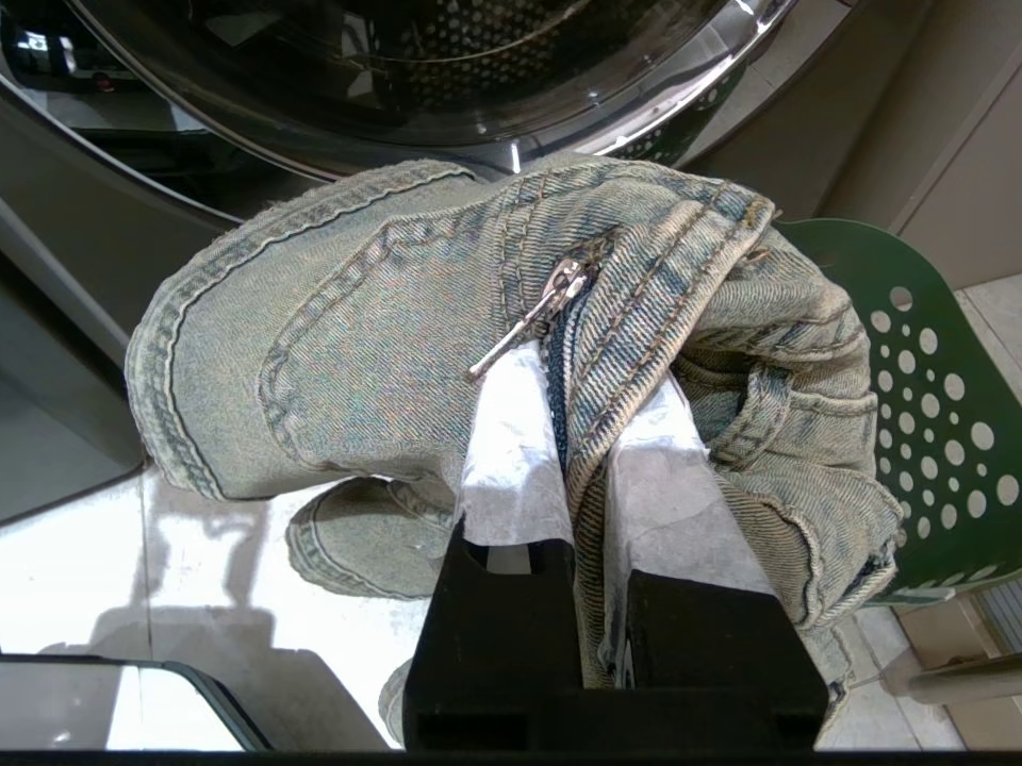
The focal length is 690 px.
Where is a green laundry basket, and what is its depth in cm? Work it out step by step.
Position in the image: (963, 461)
Opposite edges: (885, 232), (981, 582)
Span in the image = √((981 - 885)² + (582 - 232)²) = 363 px
Physical span ≈ 25.0 cm
Distance from the camera = focal length · physical span / span in the image = 690 · 25.0 / 363 = 47.5 cm
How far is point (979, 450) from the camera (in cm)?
47.6
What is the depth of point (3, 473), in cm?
63.0
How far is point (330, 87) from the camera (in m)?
0.389
